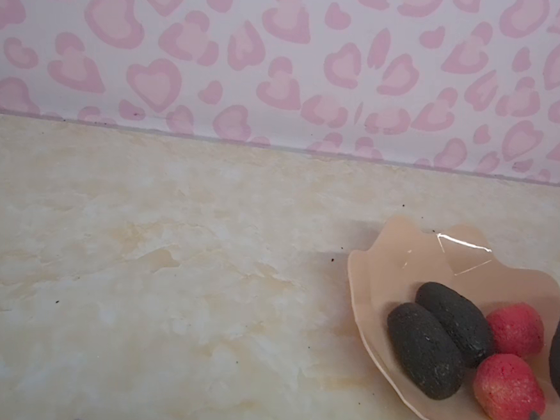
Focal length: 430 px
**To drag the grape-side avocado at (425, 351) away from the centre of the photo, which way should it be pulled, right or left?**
Right.

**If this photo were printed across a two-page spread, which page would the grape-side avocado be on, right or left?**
Right.

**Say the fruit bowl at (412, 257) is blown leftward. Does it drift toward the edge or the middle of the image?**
The middle.

